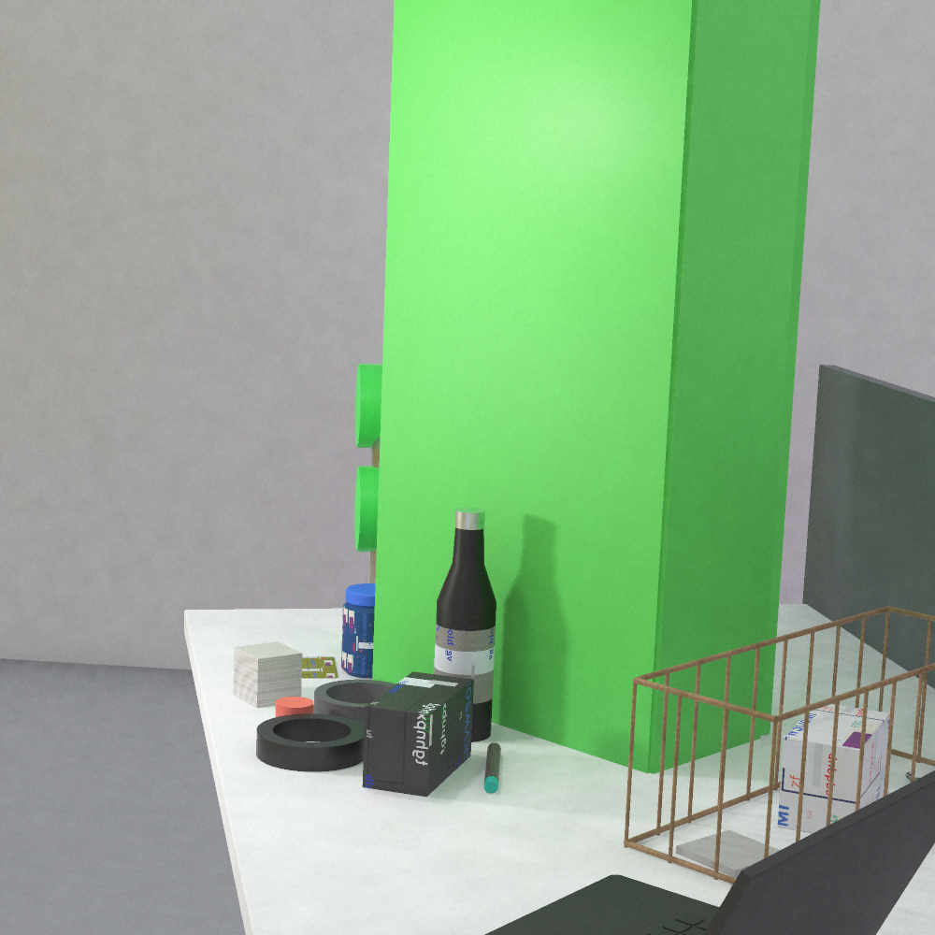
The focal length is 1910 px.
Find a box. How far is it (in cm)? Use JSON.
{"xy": [823, 766], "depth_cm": 168.1}
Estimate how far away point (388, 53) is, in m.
5.102
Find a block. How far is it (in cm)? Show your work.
Position in the image: (266, 673)
Opposite edges: (234, 674), (301, 674)
Apparent size = 301 - 234 = 67 px
Real size ~ 7.2 cm
Depth = focal length * real size / apparent size = 1910 * 7.2 / 67 = 205.3 cm
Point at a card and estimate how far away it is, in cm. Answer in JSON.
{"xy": [319, 667], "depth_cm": 215.7}
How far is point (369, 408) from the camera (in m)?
2.221
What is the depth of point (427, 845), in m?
1.629
